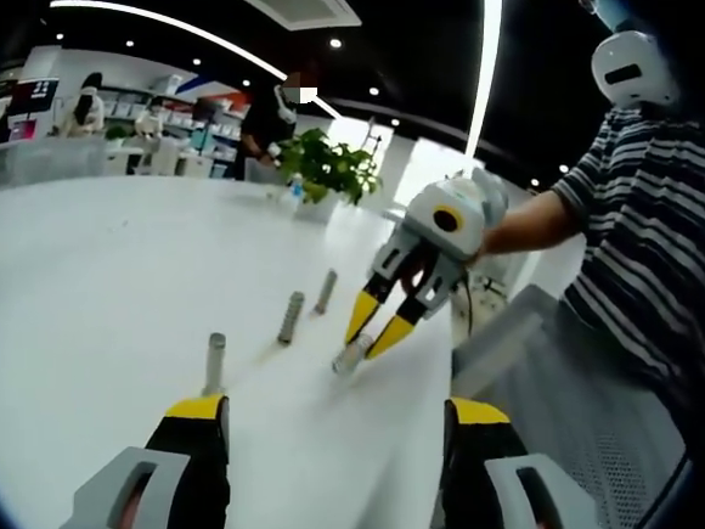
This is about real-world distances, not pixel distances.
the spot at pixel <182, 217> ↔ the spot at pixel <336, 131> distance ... 541 cm
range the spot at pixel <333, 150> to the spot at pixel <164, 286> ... 73 cm
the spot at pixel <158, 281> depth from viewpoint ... 25 cm
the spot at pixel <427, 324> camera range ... 43 cm
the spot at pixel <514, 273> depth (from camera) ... 418 cm
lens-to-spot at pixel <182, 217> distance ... 49 cm
